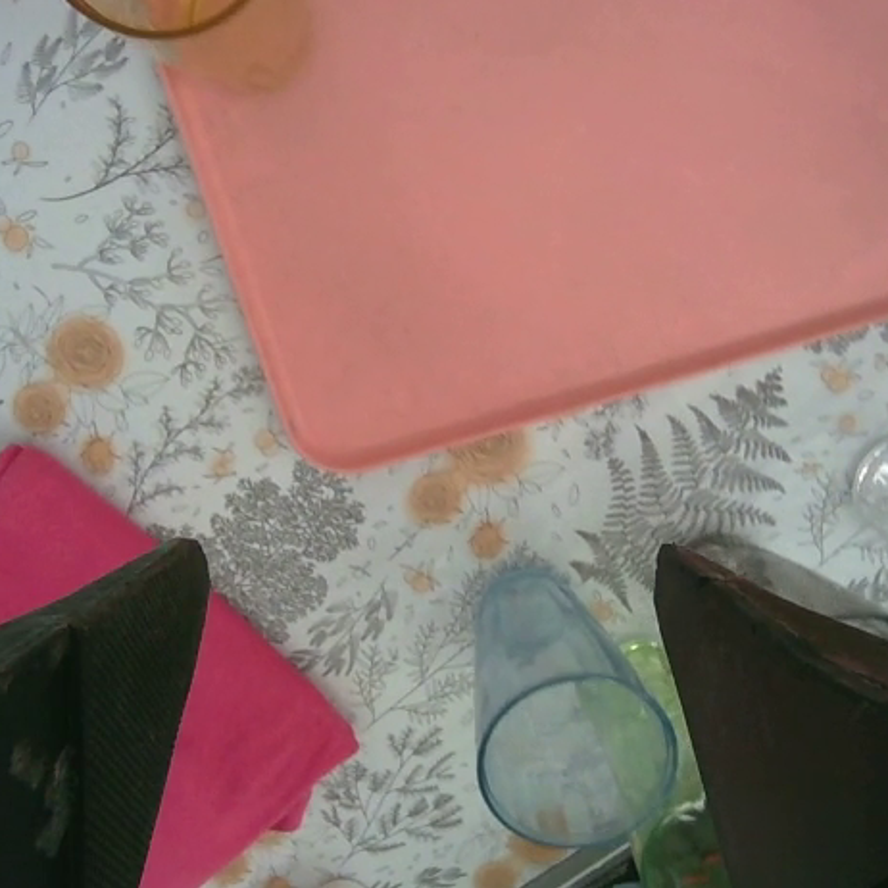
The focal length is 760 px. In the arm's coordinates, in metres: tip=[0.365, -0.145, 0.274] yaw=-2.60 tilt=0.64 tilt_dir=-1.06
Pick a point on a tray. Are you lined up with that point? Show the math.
Tray: pixel (502, 212)
Where the gripper would land if lowered straight down: (424, 388)
Gap right in the picture ~ 0.041 m
Gap up in the picture ~ 0.090 m
Picture right, in the arm's axes = (cos(yaw), sin(yaw)) = (cos(-2.60), sin(-2.60)) = (-0.857, -0.516)
Picture up, in the arm's axes = (-sin(yaw), cos(yaw)) = (0.516, -0.857)
Move = gap right * picture right + gap up * picture up = 0.041 * (-0.857, -0.516) + 0.090 * (0.516, -0.857) = (0.011, -0.098) m
Target = tip + move = (0.365, -0.145) + (0.011, -0.098) = (0.376, -0.243) m
Length of the move = sqrt(0.011**2 + (-0.098)**2) = 0.099 m
Lined up (within 0.02 m)? 0.099 >= 0.02, so no
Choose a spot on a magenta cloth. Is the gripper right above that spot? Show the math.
Magenta cloth: pixel (25, 537)
Where the gripper would land if lowered straight down: (424, 388)
Gap right in the picture ~ -0.208 m
Gap up in the picture ~ -0.072 m
Picture right, in the arm's axes = (cos(yaw), sin(yaw)) = (cos(-2.60), sin(-2.60)) = (-0.857, -0.516)
Picture up, in the arm's axes = (-sin(yaw), cos(yaw)) = (0.516, -0.857)
Move = gap right * picture right + gap up * picture up = -0.208 * (-0.857, -0.516) + (-0.072) * (0.516, -0.857) = (0.141, 0.169) m
Target = tip + move = (0.365, -0.145) + (0.141, 0.169) = (0.506, 0.024) m
Length of the move = sqrt(0.141**2 + 0.169**2) = 0.220 m
Lined up (within 0.02 m)? 0.220 >= 0.02, so no
